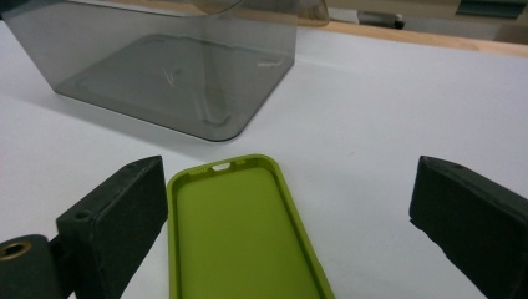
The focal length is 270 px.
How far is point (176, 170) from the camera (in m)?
0.20
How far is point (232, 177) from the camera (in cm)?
19.3
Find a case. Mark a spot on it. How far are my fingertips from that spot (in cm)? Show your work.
Where the fingertips would meet: at (284, 165), depth ~ 11.2 cm
Case: at (243, 237), depth ~ 16.0 cm
Forward = object depth - fingertip depth = 16.0 - 11.2 = 4.8 cm
Right of the fingertips ~ -2.1 cm
Down from the fingertips ~ 4.6 cm
Total distance = sqrt(forward**2 + right**2 + down**2) = sqrt(4.8**2 + (-2.1)**2 + 4.6**2) = 7.0 cm
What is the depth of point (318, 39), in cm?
35.7
